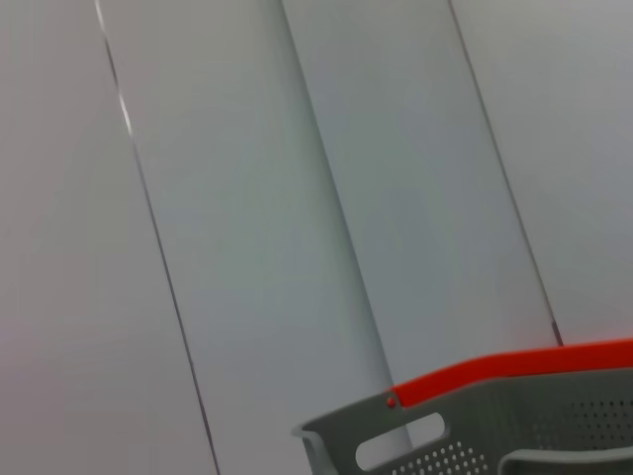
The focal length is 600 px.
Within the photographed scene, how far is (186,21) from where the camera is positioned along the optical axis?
0.931 metres

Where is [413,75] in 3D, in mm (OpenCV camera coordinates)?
(106, -191, 701)

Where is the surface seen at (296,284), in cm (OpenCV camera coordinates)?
(-4.2, 7.1, 93.7)

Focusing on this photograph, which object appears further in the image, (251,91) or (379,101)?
(251,91)

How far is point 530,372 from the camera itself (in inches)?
24.01

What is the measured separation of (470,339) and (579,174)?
254 mm

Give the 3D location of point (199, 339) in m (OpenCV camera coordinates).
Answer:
(-0.182, 0.148, 0.884)

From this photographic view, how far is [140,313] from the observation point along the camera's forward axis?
2.825 feet

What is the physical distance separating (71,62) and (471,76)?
0.581m

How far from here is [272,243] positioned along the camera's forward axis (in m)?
0.933

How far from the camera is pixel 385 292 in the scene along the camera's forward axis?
86.0cm

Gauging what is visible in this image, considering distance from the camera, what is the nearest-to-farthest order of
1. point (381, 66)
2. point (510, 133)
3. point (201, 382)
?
point (510, 133)
point (381, 66)
point (201, 382)

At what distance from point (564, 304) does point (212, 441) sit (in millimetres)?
541

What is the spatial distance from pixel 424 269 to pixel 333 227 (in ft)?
0.761

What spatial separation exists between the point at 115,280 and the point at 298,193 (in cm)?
30.3

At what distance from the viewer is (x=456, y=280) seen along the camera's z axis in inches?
28.11

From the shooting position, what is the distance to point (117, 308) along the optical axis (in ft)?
2.788

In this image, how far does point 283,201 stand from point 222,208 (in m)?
0.097

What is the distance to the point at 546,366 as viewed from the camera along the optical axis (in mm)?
594

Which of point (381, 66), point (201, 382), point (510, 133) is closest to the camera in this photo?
point (510, 133)

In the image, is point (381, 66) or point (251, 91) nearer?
point (381, 66)

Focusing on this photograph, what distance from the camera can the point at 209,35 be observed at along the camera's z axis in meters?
0.938

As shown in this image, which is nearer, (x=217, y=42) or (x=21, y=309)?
(x=21, y=309)
